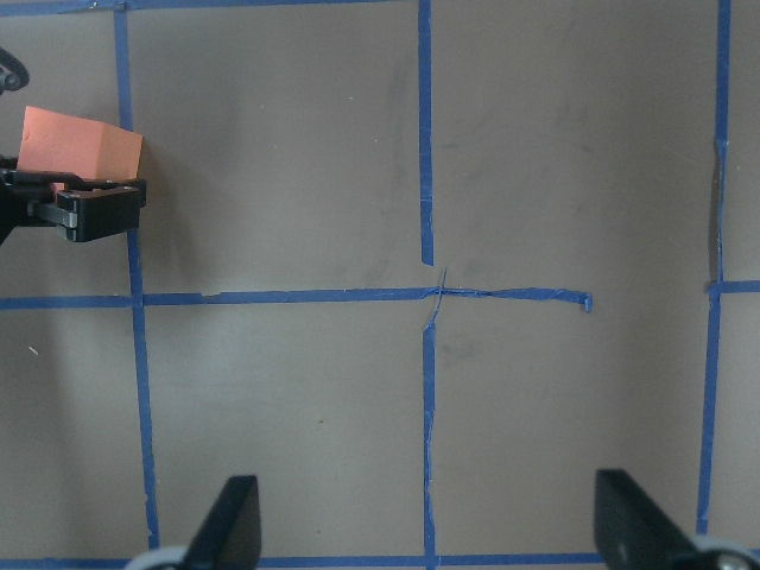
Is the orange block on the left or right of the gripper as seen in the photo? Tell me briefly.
Left, I think.
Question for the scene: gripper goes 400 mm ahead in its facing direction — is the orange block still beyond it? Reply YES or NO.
NO.
